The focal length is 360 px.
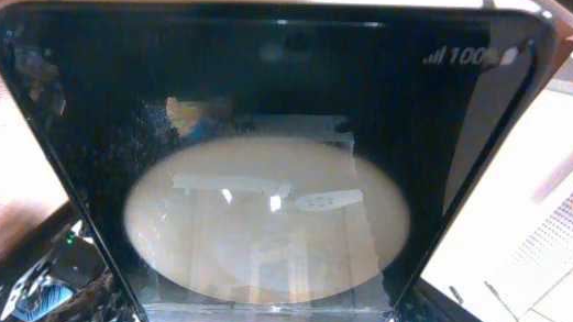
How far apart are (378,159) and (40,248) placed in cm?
50.0

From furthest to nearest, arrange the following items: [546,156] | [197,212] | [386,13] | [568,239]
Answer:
1. [546,156]
2. [568,239]
3. [197,212]
4. [386,13]

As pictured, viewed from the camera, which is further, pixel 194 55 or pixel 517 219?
pixel 517 219

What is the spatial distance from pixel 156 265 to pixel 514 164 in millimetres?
2426

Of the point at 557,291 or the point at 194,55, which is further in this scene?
the point at 557,291

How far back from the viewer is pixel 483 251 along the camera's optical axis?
2298 mm

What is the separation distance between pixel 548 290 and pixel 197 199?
90.21 inches

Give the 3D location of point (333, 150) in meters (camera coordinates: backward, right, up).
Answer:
(-0.059, 0.008, 0.002)

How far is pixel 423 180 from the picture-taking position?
0.06 m

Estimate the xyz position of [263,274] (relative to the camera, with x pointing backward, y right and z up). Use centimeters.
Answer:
(-7.9, -0.5, -2.5)

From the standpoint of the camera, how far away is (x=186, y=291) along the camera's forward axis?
0.08 metres

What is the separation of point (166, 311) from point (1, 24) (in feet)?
0.23

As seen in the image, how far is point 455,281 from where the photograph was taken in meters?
2.42

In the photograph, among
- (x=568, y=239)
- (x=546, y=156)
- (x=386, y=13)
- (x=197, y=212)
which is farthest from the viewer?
(x=546, y=156)

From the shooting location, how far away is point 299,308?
8.8 centimetres

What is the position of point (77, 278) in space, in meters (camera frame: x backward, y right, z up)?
(-0.464, -0.282, -0.159)

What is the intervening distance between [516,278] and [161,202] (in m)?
2.40

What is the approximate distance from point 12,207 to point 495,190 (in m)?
2.44

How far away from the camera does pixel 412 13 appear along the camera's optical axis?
0.148 ft

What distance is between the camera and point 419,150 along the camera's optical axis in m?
0.06

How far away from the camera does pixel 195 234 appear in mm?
70

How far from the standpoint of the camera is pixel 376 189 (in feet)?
0.21

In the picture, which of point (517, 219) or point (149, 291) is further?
point (517, 219)
